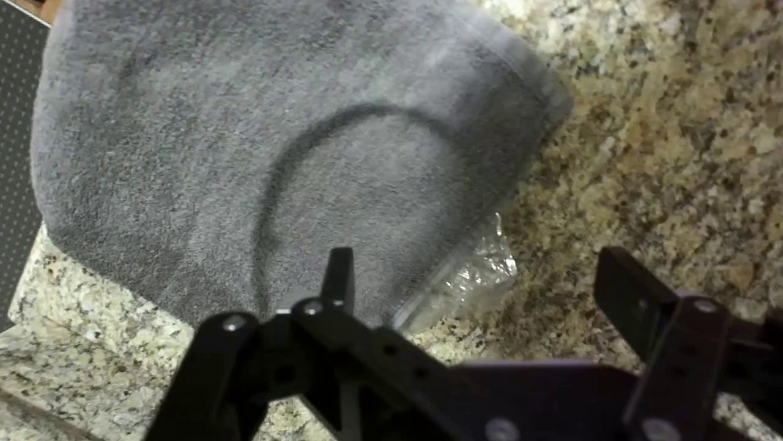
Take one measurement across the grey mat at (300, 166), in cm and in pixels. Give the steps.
Actual span ≈ 34.7 cm
Opposite edges: (30, 166), (526, 166)
Span in the image = 526 - 30 = 496 px
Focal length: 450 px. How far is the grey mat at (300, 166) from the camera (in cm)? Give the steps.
Distance from the camera = focal length · actual span / span in the image = 450 · 34.7 / 496 = 31.5 cm
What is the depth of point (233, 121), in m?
0.30
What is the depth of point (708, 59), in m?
0.29
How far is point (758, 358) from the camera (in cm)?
11.1
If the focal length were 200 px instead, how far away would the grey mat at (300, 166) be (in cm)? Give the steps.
Distance from the camera = focal length · actual span / span in the image = 200 · 34.7 / 496 = 14.0 cm
